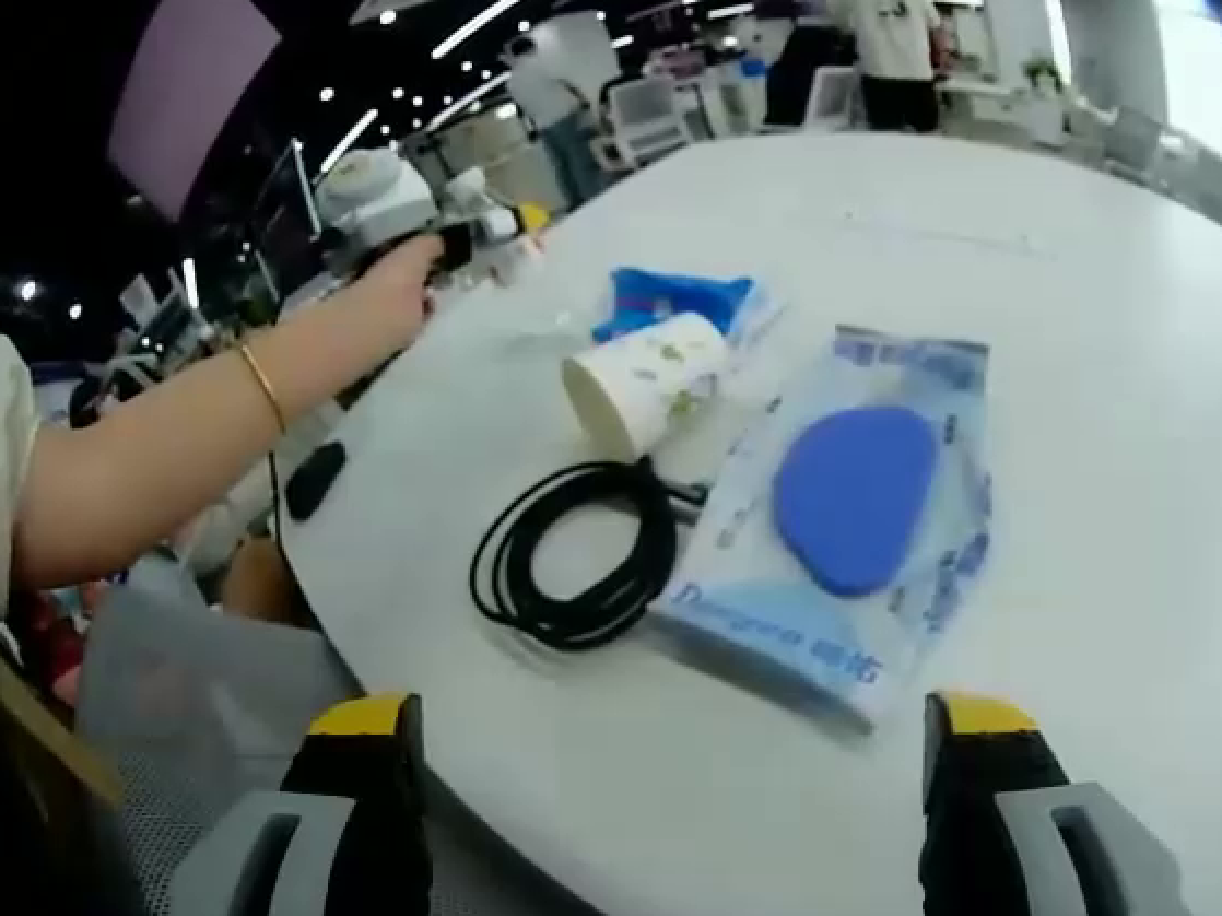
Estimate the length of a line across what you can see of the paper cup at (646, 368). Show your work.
True size: about 5.7 cm
Edge pixels: (632, 332), (670, 428)
Size in the image = sqrt((670 - 632)^2 + (428 - 332)^2) = 103 px
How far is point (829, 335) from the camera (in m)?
0.293
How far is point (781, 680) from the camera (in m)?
0.173
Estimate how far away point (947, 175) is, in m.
0.455
